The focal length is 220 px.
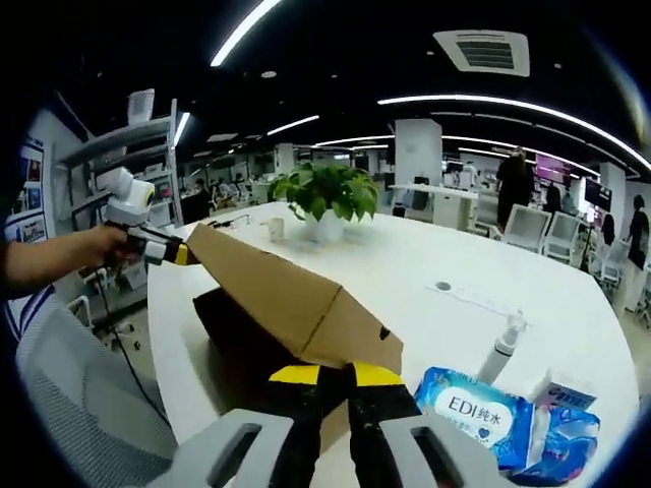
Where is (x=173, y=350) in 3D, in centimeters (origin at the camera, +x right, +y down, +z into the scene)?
(-30.2, 16.5, 29.2)

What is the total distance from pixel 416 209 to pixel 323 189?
4.397 metres

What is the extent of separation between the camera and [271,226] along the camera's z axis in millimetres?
800

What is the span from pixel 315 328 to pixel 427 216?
188.71 inches

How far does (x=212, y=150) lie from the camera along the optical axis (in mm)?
5031

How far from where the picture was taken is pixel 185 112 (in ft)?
8.000

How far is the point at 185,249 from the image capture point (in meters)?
0.242

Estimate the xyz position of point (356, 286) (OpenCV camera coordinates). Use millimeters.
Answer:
(49, 58, 502)

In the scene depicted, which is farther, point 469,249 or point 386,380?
point 469,249

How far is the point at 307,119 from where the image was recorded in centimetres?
466.6

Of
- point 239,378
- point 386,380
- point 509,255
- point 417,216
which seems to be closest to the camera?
point 386,380

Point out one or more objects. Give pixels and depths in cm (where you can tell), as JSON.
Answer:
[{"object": "lid", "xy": [275, 280]}, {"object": "white spray bottle", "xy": [500, 351], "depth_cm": 18.5}, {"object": "box", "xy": [229, 320]}]

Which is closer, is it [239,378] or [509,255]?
[239,378]

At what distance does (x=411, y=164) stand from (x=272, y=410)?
5993 millimetres

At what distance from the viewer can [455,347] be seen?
303 millimetres

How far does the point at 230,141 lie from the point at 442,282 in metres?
6.854

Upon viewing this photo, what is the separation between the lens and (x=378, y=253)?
679mm

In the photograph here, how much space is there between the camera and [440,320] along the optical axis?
370 millimetres
